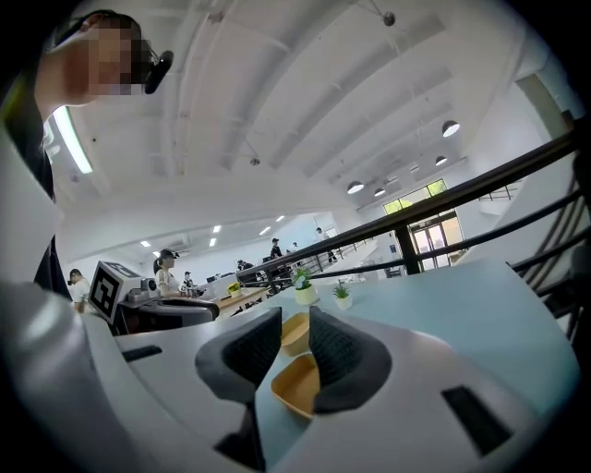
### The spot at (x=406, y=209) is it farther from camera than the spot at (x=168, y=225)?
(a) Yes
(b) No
b

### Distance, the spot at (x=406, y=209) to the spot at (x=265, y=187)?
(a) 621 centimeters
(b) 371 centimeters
b

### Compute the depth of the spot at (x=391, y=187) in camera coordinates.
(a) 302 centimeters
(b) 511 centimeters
b

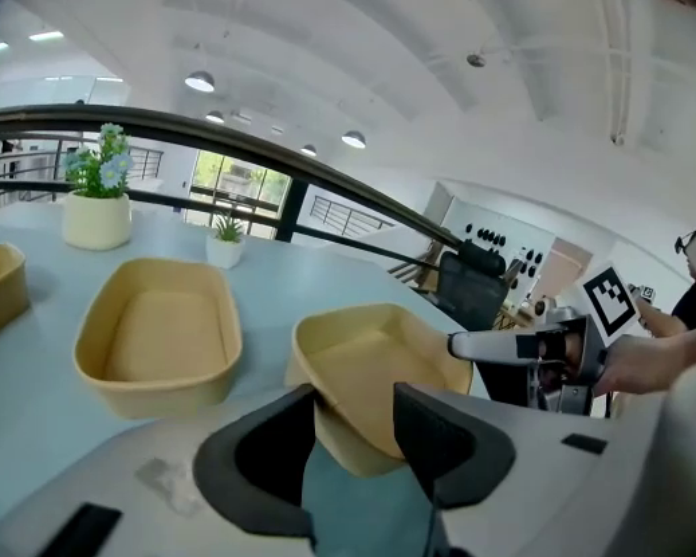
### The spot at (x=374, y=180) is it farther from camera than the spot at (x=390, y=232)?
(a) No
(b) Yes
b

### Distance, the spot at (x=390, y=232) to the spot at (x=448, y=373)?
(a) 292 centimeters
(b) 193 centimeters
a

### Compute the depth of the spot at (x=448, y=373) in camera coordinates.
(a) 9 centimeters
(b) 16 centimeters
b

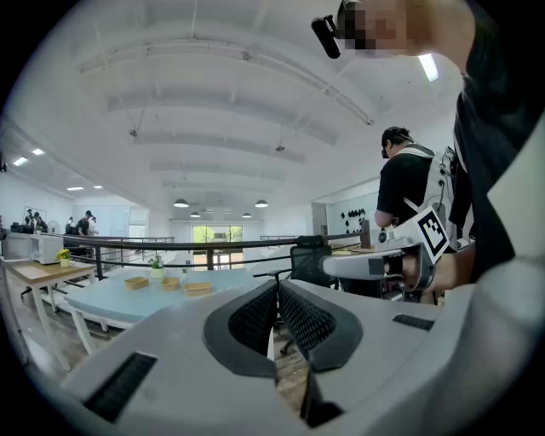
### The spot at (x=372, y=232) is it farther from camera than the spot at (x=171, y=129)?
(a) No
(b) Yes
b

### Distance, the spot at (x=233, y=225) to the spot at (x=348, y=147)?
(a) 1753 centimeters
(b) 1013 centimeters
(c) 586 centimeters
c

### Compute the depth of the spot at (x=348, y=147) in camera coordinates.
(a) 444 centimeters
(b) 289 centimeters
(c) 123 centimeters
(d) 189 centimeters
b

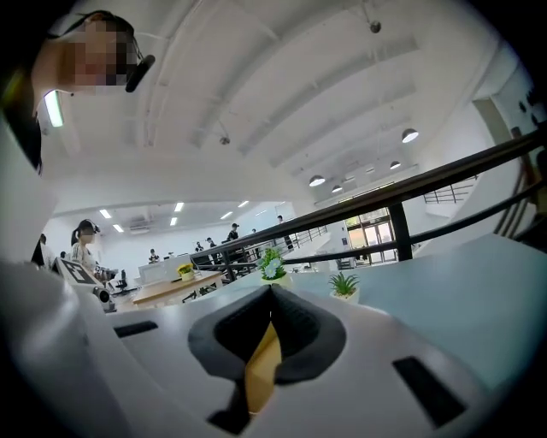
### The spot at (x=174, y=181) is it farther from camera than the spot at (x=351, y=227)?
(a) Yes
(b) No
b

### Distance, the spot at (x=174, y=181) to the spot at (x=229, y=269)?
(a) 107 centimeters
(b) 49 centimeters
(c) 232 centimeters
c

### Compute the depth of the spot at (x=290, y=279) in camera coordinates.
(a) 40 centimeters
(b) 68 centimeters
a

